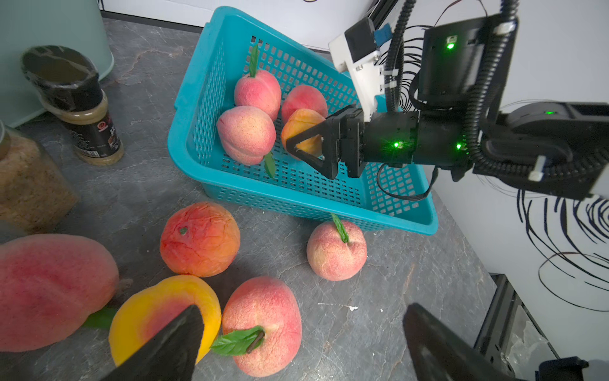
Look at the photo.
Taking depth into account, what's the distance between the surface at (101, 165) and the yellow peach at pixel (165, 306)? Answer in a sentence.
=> The Euclidean distance from the surface at (101, 165) to the yellow peach at pixel (165, 306) measures 0.18 meters.
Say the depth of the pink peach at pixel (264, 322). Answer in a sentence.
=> The pink peach at pixel (264, 322) has a depth from the camera of 0.19 meters.
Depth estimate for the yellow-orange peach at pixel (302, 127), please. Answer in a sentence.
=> The yellow-orange peach at pixel (302, 127) sits 0.28 meters from the camera.
